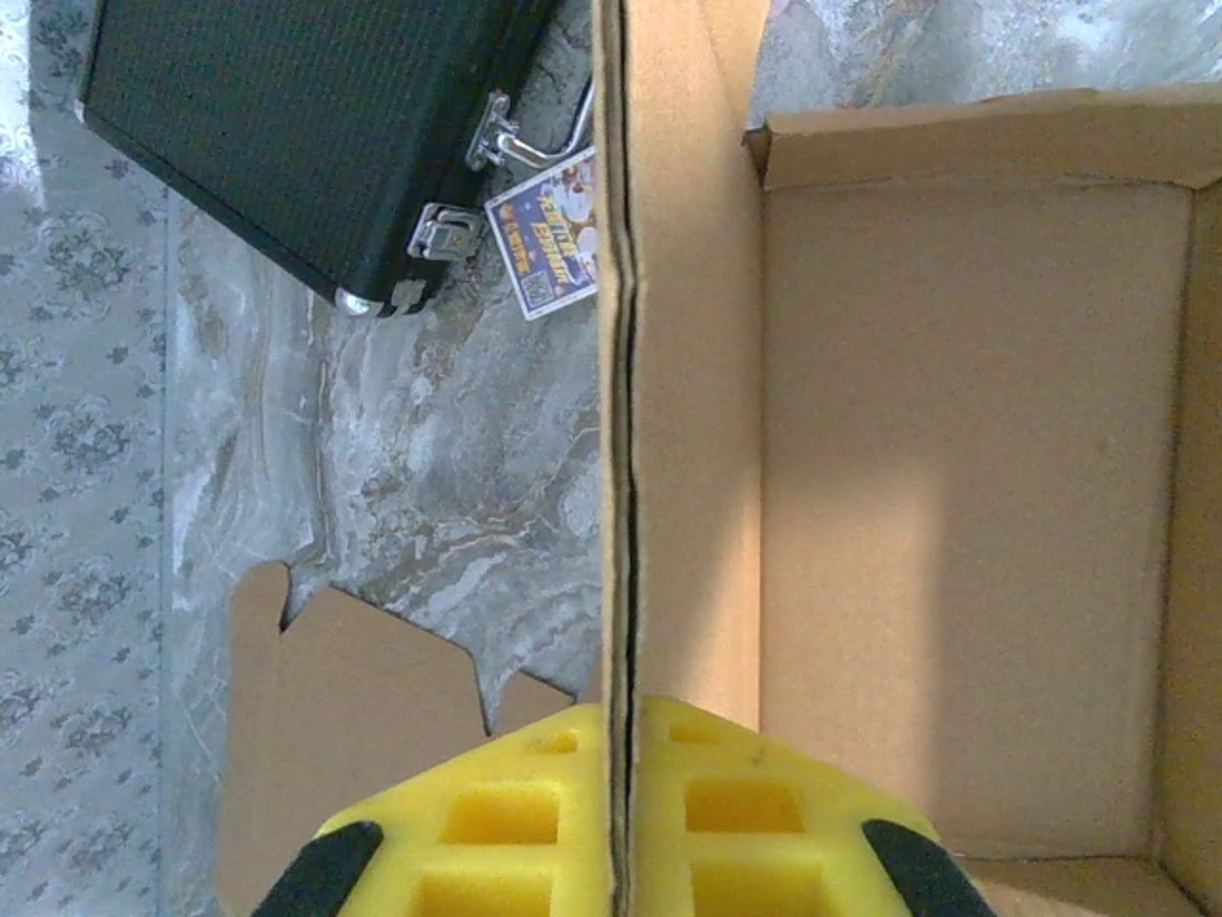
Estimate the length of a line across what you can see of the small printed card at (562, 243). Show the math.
Actual size ~ 5.9 cm
Edges: (538, 176), (582, 298)
Size in pixels = sqrt((582 - 538)**2 + (298 - 176)**2) = 130 px
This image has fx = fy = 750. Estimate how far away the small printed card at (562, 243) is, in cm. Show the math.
Distance from the camera = focal length * actual size / size in pixels = 750 * 5.9 / 130 = 34.0 cm
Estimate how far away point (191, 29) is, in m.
0.339
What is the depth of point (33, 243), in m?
0.417
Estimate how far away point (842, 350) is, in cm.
29.0
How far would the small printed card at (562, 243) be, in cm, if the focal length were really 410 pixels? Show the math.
Distance from the camera = focal length * actual size / size in pixels = 410 * 5.9 / 130 = 18.6 cm
